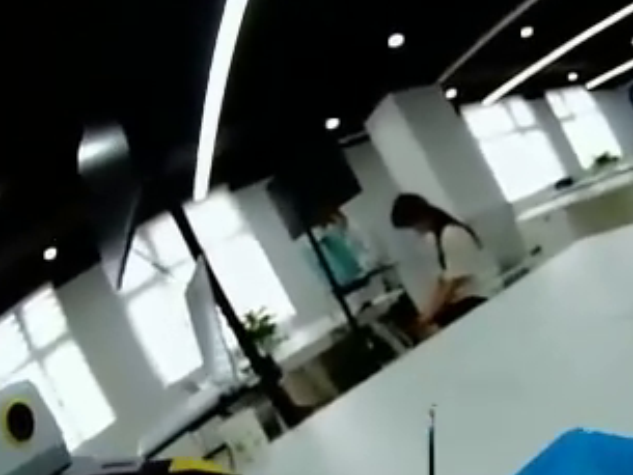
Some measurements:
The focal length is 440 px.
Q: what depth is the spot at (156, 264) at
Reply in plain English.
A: Close to 425 centimeters.
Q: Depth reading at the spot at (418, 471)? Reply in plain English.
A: 35 centimeters, roughly.
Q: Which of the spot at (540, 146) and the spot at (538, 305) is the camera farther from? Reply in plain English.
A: The spot at (540, 146), by depth.
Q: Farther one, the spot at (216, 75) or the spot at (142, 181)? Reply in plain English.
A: It would be the spot at (216, 75).
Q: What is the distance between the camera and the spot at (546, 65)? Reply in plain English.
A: Around 473 centimeters.
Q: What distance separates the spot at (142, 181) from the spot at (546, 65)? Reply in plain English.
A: The distance is about 550 centimeters.
